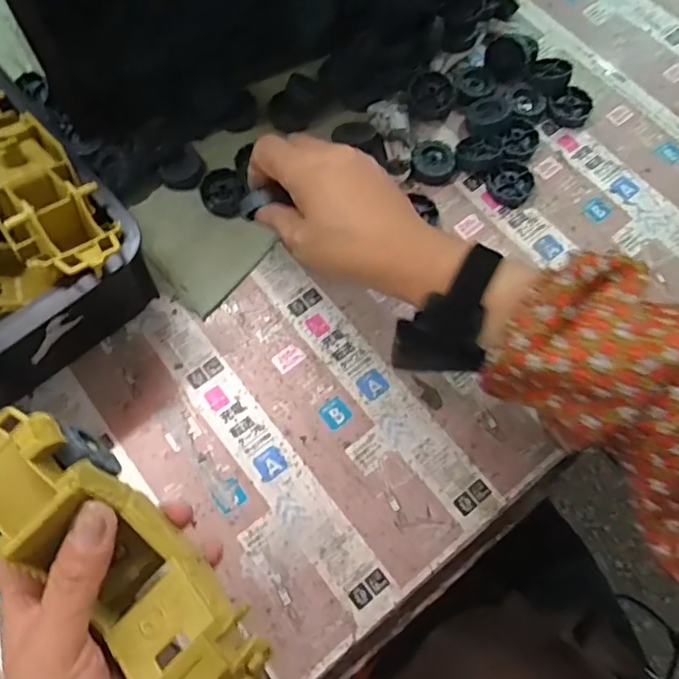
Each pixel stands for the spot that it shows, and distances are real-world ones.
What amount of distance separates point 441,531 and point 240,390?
174 millimetres

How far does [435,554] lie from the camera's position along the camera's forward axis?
393 millimetres

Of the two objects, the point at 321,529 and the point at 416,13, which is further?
the point at 416,13

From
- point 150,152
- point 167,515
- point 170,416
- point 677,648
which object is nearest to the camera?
point 167,515

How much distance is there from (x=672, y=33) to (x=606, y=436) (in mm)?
459

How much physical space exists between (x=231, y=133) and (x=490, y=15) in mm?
261

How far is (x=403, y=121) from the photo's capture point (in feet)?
1.585

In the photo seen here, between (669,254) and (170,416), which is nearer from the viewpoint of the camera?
(170,416)

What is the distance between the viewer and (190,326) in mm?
439

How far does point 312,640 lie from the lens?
1.200ft

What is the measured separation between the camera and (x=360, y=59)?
0.515 metres

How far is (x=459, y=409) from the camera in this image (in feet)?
1.410

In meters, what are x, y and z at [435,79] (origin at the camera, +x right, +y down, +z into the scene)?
(0.082, -0.226, 0.508)

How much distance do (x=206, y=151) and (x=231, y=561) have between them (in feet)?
1.103

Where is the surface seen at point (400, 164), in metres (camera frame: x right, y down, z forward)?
(0.050, -0.147, 0.489)

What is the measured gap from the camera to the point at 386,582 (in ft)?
1.258

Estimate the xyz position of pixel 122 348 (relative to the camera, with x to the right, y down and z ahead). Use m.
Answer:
(-0.166, 0.007, 0.428)

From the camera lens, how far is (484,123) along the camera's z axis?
1.651 feet

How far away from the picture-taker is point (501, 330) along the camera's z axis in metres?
0.322

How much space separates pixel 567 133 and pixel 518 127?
1.89 inches

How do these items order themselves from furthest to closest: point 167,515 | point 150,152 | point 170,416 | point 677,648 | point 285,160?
point 677,648 > point 150,152 > point 170,416 > point 285,160 > point 167,515

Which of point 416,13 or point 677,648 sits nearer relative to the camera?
point 416,13

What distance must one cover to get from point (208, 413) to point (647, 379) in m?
0.280
